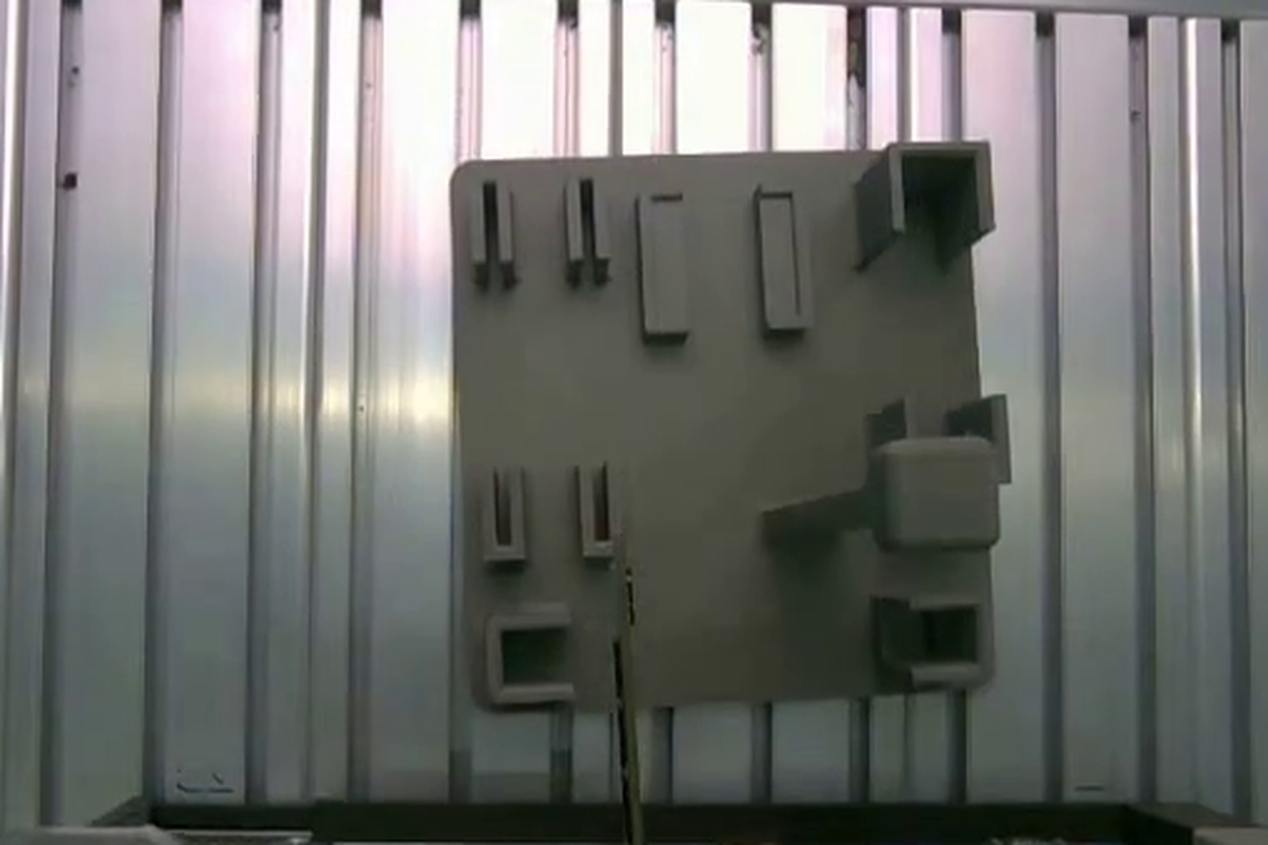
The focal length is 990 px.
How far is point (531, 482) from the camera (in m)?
0.385
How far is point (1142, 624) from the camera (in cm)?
39.8
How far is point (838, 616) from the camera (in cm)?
38.8
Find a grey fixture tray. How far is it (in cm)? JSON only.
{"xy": [718, 347], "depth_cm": 38.9}
